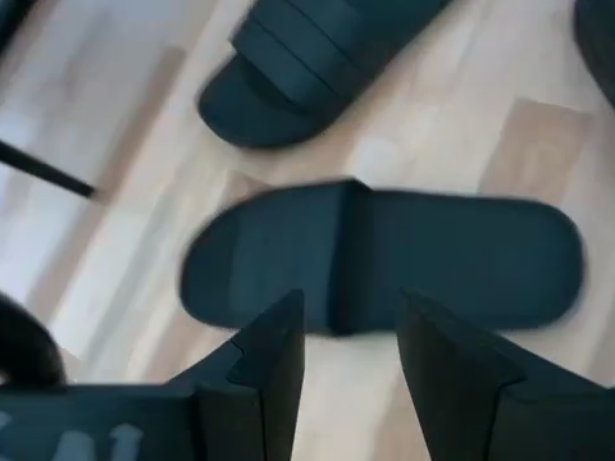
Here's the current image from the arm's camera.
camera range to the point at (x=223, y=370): 0.06 metres
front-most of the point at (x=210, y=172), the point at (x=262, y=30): The point at (x=262, y=30)
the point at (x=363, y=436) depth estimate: 0.25 metres
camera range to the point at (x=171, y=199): 0.33 metres
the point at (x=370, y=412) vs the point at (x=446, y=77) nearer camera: The point at (x=370, y=412)
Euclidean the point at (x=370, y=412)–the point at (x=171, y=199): 0.22 metres
